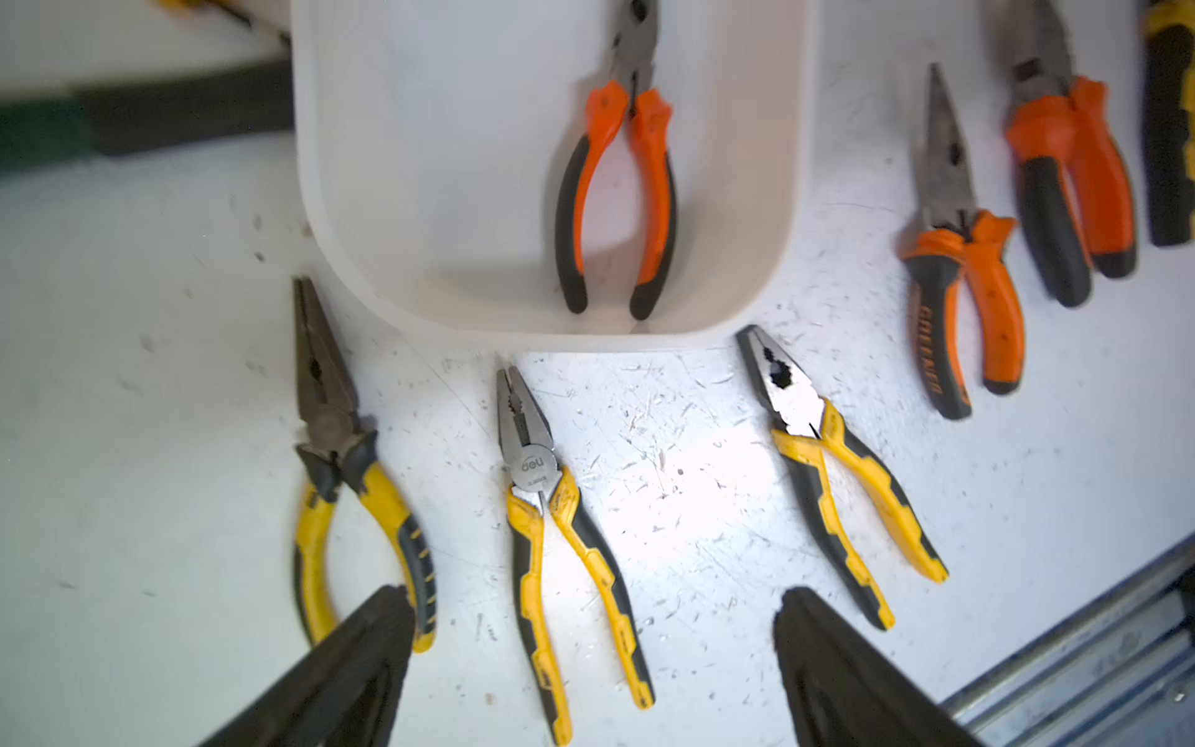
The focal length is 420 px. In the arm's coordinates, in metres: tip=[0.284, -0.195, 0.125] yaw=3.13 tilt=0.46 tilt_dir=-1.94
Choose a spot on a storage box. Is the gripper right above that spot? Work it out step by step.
Storage box: at (421, 160)
Spot straight below the gripper: (561, 476)
Error right in the picture ≈ -0.060 m
Error up in the picture ≈ 0.133 m
Picture right, in the arm's axes = (cos(yaw), sin(yaw)) = (cos(3.13), sin(3.13)) = (-1.000, 0.012)
Picture up, in the arm's axes = (-sin(yaw), cos(yaw)) = (-0.012, -1.000)
Move = error right · picture right + error up · picture up = -0.060 · (-1.000, 0.012) + 0.133 · (-0.012, -1.000) = (0.058, -0.134) m
Target = tip + move = (0.284, -0.195) + (0.058, -0.134) = (0.342, -0.329) m
Distance to move = √(0.058² + (-0.134)²) = 0.146 m
Lined up (within 0.02 m)? 0.146 ≥ 0.02, so no
